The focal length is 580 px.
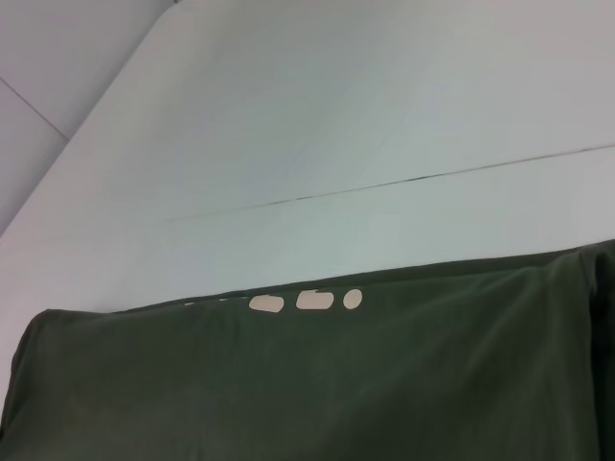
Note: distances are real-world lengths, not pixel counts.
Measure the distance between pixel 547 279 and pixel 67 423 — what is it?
350 millimetres

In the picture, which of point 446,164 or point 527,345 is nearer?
point 527,345

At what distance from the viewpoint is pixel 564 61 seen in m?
0.425

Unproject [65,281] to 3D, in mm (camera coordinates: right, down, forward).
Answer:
(-276, 55, 655)

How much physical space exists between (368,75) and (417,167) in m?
0.169

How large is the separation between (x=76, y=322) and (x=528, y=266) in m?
0.366

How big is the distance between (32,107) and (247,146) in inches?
20.91

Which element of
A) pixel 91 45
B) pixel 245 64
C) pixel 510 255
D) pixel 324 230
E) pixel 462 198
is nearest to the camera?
pixel 510 255

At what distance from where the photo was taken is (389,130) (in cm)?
49.2

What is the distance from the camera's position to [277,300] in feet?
1.291

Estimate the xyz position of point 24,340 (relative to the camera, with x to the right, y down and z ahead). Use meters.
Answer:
(-0.251, 0.094, 0.513)

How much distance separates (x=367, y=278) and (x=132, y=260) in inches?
12.24

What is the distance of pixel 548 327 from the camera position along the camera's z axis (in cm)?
25.8

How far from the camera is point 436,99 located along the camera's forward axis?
18.98 inches

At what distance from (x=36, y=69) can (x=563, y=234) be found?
2.991 ft

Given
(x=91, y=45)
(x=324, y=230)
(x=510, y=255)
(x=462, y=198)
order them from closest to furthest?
(x=510, y=255)
(x=462, y=198)
(x=324, y=230)
(x=91, y=45)

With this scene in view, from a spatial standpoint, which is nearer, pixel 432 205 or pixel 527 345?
pixel 527 345

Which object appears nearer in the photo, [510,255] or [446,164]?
[510,255]

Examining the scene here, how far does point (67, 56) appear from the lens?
1011 millimetres

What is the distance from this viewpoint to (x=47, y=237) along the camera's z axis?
771mm

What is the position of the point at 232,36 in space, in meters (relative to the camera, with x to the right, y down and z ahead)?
(-0.119, -0.290, 0.864)

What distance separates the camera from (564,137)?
37.8cm

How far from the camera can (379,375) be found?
0.302 meters
